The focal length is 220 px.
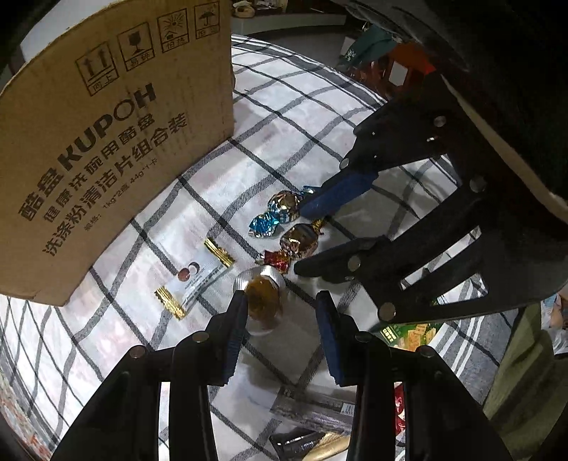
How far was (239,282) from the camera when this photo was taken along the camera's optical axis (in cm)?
14.1

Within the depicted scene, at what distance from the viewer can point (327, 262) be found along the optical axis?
0.108 m

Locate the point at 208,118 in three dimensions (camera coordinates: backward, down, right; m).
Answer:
(-0.140, -0.093, -0.055)

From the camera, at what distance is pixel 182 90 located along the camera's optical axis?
100 mm

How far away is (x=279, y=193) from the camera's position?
157 mm

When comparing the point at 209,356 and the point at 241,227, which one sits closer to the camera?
the point at 209,356

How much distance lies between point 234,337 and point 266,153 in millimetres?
154

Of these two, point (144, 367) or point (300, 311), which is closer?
point (144, 367)

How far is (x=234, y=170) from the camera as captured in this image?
0.174 m

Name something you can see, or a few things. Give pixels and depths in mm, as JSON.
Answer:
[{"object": "silver-wrapped bar", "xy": [312, 413], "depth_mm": 104}, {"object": "red-and-gold wrapped candy", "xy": [298, 241], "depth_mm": 145}, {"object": "blue-and-gold wrapped candy", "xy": [277, 213], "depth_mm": 151}, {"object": "cardboard box", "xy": [107, 149], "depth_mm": 85}, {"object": "amber jelly cup", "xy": [263, 298], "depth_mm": 131}, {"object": "green snack packet", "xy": [408, 332], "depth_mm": 136}]

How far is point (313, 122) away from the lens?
0.204 metres

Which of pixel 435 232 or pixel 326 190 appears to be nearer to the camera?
pixel 435 232

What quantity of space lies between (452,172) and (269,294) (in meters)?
0.283

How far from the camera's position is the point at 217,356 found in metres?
0.071

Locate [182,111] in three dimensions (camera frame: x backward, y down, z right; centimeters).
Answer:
(-11.4, -8.5, -6.5)

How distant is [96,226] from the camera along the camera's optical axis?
114 millimetres

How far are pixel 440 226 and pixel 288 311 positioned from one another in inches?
4.33

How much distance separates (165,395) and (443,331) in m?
0.237
